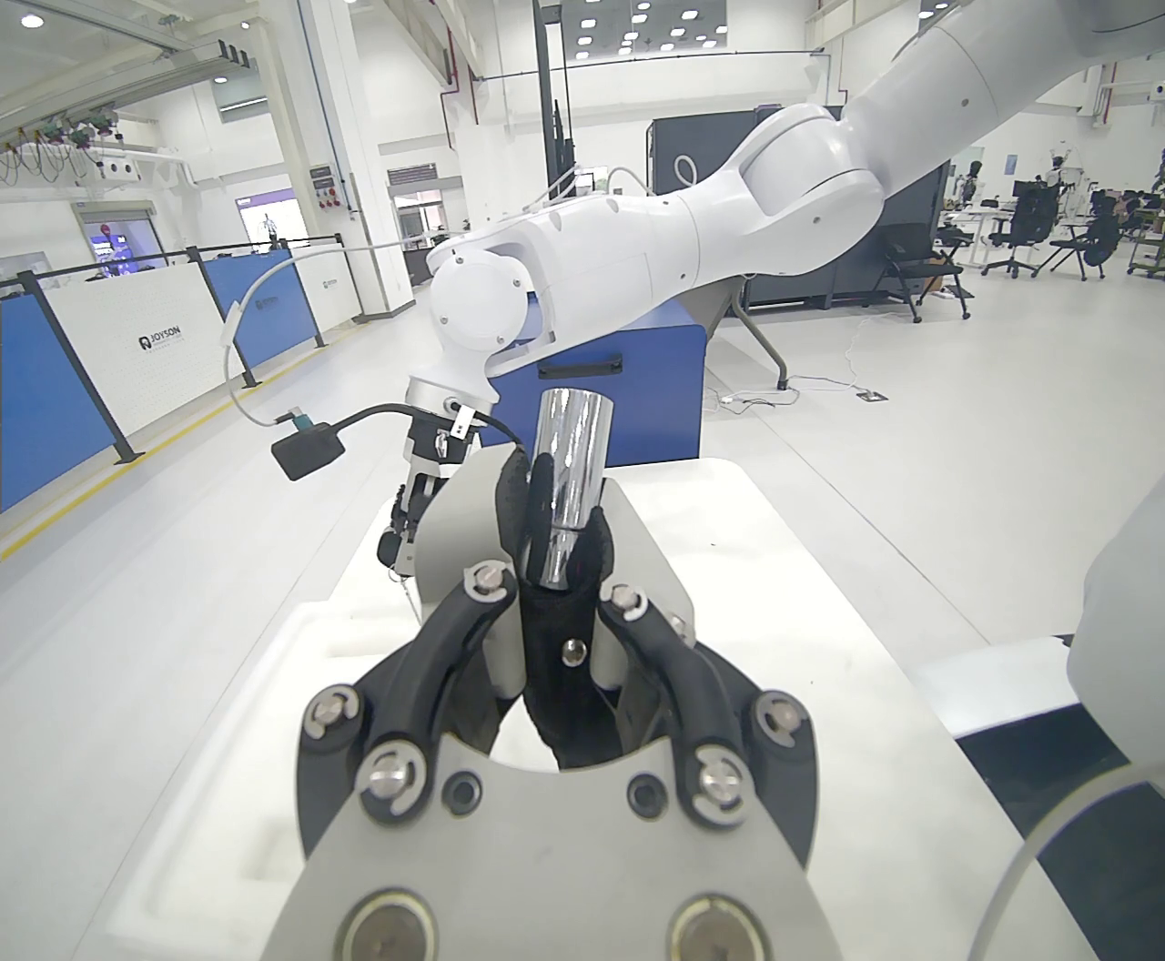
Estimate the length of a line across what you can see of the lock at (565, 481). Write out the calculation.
Physical span ≈ 5.7 cm
Endpoints: (552, 587), (578, 390)
Span in pixels = √((578 − 552)² + (587 − 390)²) = 199 px
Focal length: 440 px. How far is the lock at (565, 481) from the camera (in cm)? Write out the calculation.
Distance = focal length × physical span / span in pixels = 440 × 5.7 / 199 = 12.6 cm
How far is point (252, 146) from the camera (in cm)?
498.5
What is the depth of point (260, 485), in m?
2.23
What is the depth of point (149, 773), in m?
0.99
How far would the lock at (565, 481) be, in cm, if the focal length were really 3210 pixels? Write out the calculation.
Distance = focal length × physical span / span in pixels = 3210 × 5.7 / 199 = 91.9 cm
